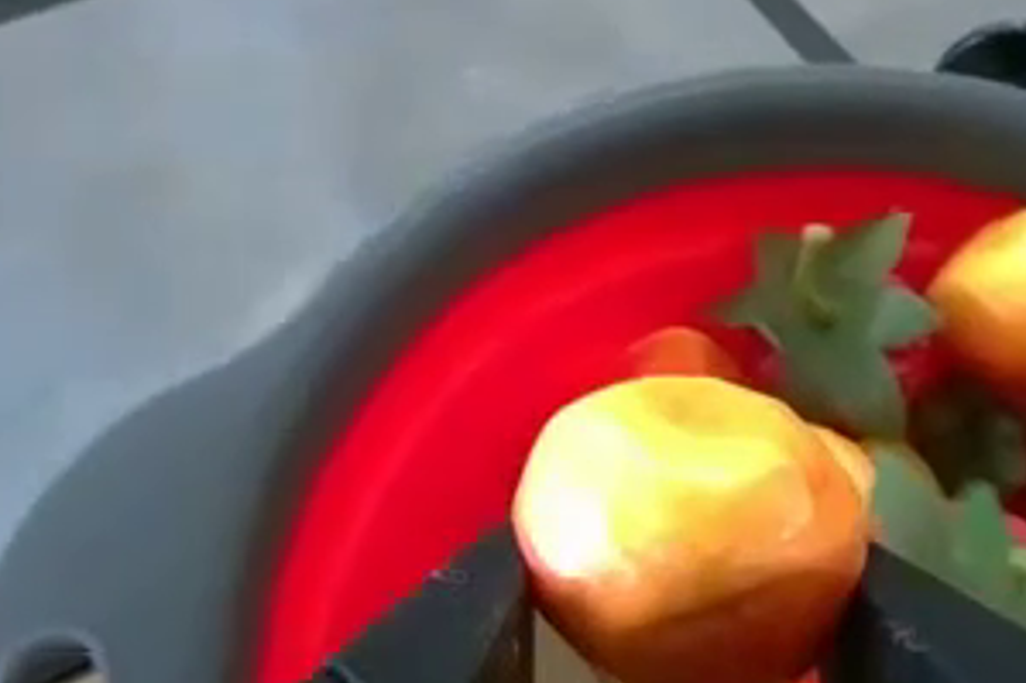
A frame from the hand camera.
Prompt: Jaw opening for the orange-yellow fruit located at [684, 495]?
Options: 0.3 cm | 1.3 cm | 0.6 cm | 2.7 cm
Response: 2.7 cm

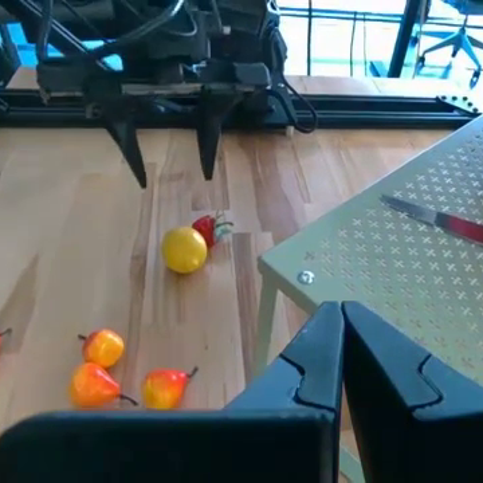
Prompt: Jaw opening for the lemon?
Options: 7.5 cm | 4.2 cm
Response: 4.2 cm

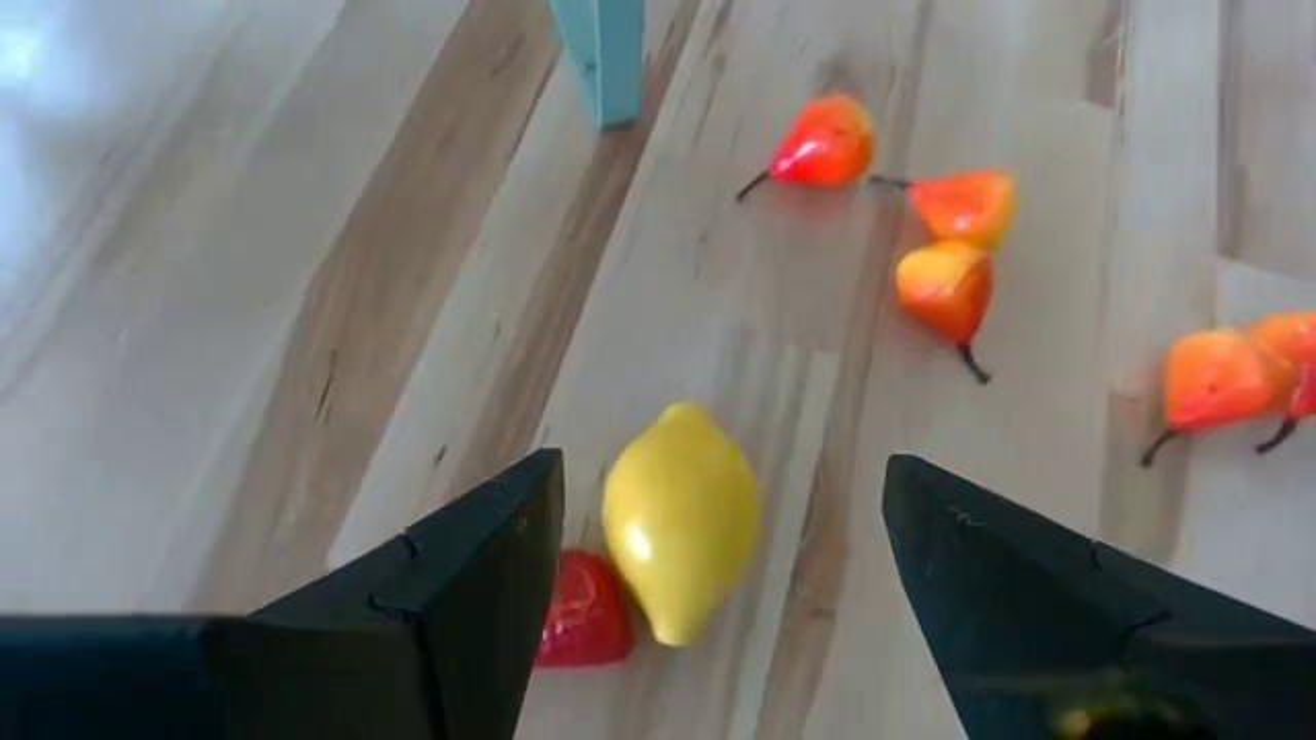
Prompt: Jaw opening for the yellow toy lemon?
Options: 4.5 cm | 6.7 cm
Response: 4.5 cm

